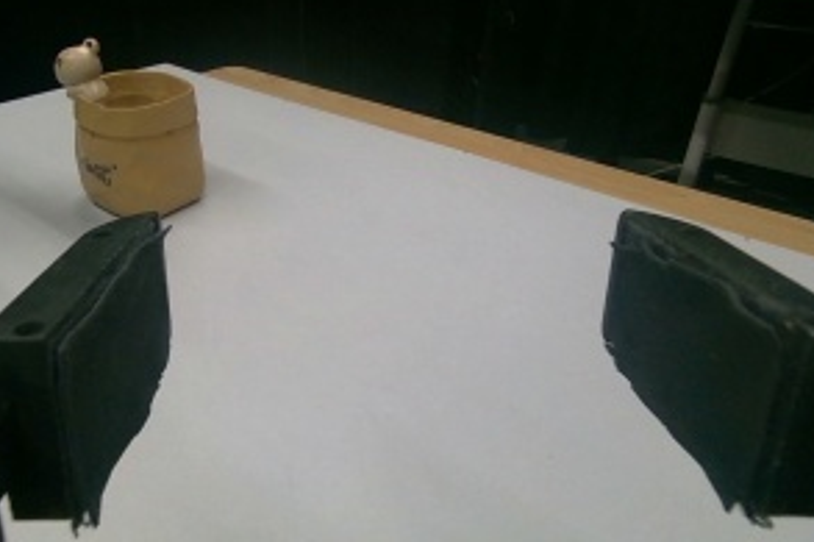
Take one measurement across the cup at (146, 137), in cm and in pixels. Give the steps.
Real size ≈ 7.8 cm
Endpoints: (75, 146), (199, 131)
Size in the image = √((199 - 75)² + (146 - 131)²) = 125 px
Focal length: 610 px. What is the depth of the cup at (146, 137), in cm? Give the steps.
Depth = focal length · real size / size in the image = 610 · 7.8 / 125 = 38.1 cm
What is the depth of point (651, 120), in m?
1.929
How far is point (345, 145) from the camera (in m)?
0.501
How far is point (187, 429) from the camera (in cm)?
24.1
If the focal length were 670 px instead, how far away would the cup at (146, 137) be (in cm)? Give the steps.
Depth = focal length · real size / size in the image = 670 · 7.8 / 125 = 41.8 cm
